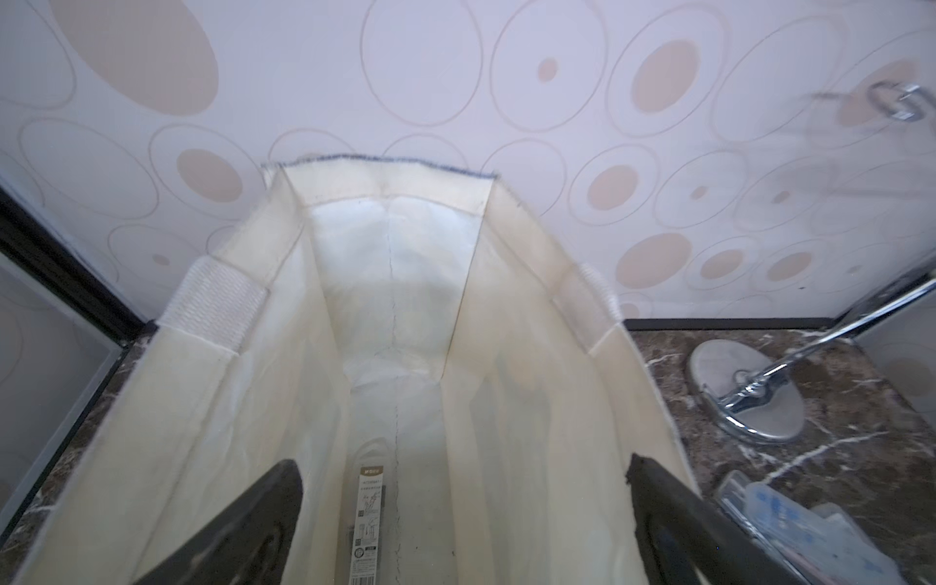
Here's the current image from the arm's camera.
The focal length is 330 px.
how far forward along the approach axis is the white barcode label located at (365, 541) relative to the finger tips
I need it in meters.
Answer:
0.118
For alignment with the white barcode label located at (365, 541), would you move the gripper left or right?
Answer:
left
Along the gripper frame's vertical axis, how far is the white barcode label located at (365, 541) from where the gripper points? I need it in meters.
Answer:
0.256 down
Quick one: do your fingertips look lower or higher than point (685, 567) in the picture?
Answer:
higher
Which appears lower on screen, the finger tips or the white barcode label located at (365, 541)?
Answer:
the white barcode label located at (365, 541)
